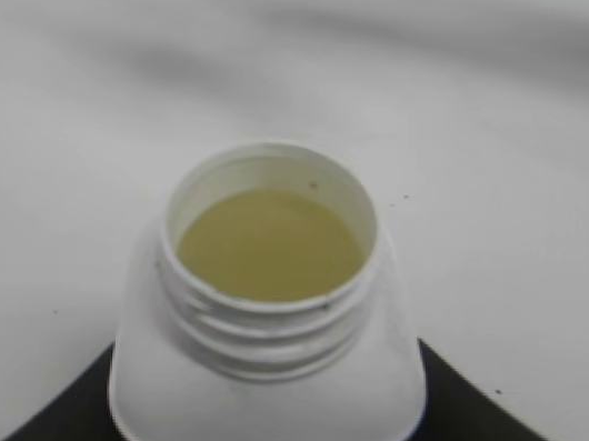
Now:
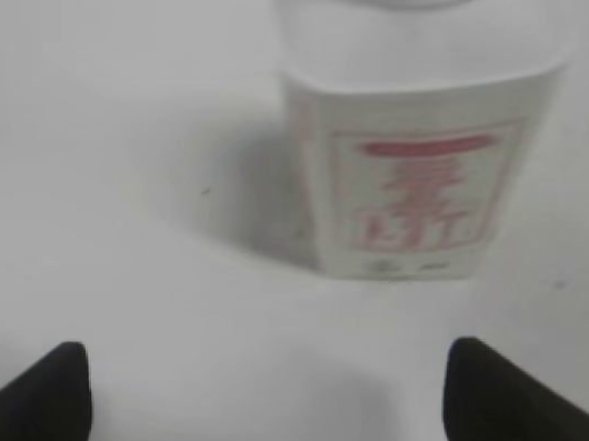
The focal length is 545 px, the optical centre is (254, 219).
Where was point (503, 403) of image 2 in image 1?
on the gripper
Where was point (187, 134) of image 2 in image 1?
[59, 344]
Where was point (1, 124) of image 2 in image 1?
out of view
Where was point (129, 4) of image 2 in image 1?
[34, 186]
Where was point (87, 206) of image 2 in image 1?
out of view
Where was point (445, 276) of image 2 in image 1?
out of view
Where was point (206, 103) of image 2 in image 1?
[87, 308]
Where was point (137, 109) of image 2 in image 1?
[13, 308]
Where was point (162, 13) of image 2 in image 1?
[66, 199]
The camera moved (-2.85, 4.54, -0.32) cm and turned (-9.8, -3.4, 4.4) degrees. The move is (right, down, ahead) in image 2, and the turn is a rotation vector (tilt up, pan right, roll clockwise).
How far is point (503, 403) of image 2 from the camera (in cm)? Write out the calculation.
Match in image 1: it moves with the camera, so can't triangulate
Depth ≈ 9.3 cm
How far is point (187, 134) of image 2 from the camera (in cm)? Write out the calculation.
Match in image 1: (59, 344)
Lens distortion: small
Without the rotation = (59, 344) rotated by (9.8, 3.4, -4.4) degrees = (105, 260)
Shift in y = 260 - 134 = 126 px
Pixels from centre = 260 - 219 = 41 px
Depth = (focal length * move down - pixels from centre * move ahead) / shift = (545 * 4.54 - 41 * (-0.32)) / 126 = (2474.3 - (-13.12)) / 126 = 2487.42 / 126 = 19.7 cm
